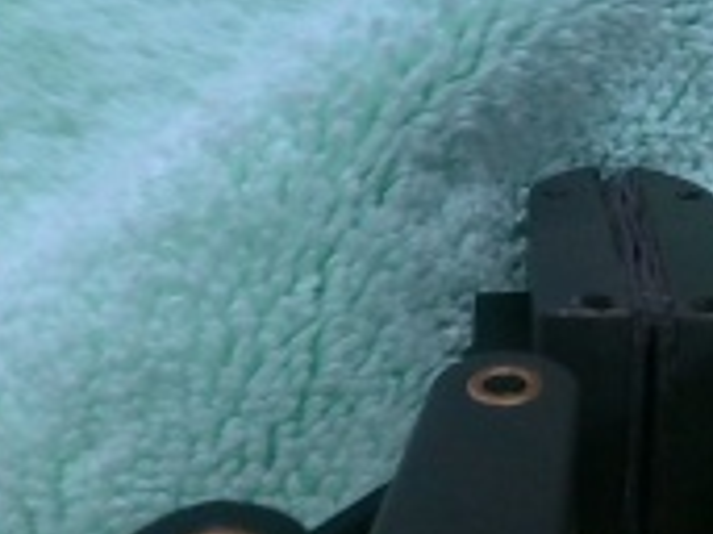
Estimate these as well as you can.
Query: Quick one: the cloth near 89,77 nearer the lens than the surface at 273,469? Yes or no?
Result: no
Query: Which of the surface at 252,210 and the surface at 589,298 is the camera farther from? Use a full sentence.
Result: Comparing how far the surface at 252,210 and the surface at 589,298 are from the camera, the farther is the surface at 252,210.
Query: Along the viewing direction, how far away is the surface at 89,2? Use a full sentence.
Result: The surface at 89,2 lies at roughly 13.6 cm from the camera.
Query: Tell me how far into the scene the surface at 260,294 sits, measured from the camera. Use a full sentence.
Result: The distance between the lens and the surface at 260,294 is 9.9 cm.
